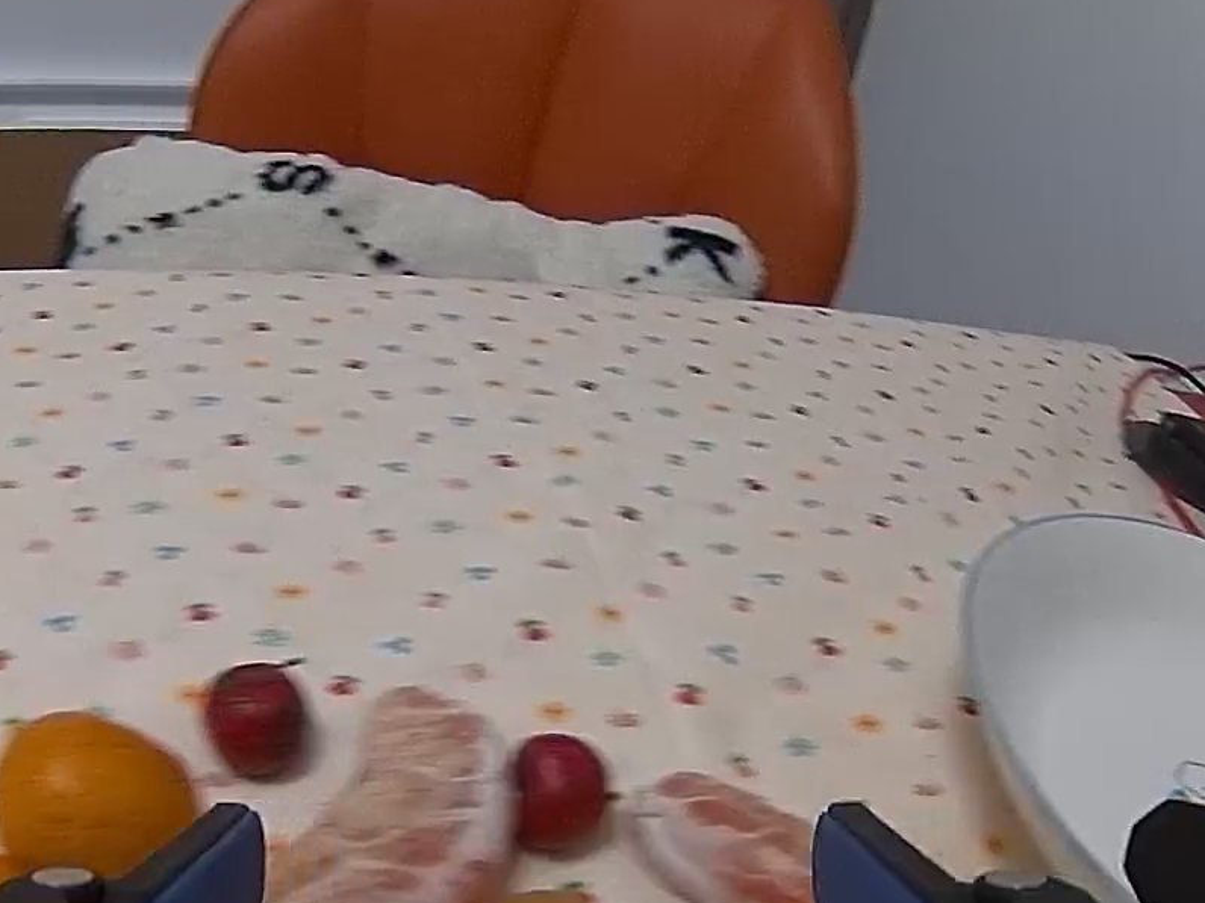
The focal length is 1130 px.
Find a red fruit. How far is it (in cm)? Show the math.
Location: (559, 776)
Opposite edges: (560, 734), (560, 849)
Apparent size = 849 - 734 = 115 px
Physical size ≈ 2.5 cm
Distance from the camera = focal length * physical size / apparent size = 1130 * 2.5 / 115 = 24.6 cm
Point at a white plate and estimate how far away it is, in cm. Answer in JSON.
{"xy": [1140, 661], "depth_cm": 32.6}
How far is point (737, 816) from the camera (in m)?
0.236
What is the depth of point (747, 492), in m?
0.389
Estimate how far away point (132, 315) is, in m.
0.418
